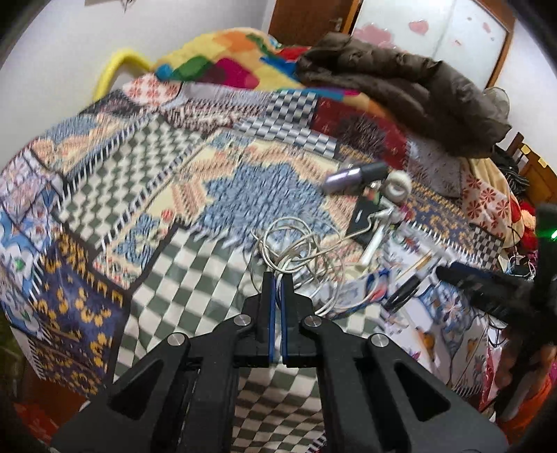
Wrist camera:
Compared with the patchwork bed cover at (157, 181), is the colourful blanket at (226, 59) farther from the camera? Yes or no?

yes

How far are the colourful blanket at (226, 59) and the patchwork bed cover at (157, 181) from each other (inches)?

17.7 in

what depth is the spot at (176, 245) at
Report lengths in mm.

157 mm

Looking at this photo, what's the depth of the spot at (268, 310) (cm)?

8.6 cm

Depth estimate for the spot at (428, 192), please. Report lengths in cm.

29.4 cm

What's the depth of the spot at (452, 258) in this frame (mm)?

213 mm

